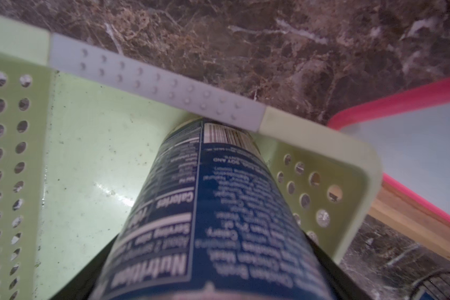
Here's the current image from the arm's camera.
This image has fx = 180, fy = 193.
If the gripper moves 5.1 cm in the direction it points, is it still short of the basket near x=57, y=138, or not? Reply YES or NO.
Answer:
YES
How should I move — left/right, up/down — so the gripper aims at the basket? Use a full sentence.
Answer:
The lateral and vertical move bringing the gripper in line with the basket is 12 cm left and 2 cm up.
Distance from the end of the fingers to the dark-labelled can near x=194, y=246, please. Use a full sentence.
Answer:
Right now, the dark-labelled can near x=194, y=246 is 5 cm from the gripper tips.
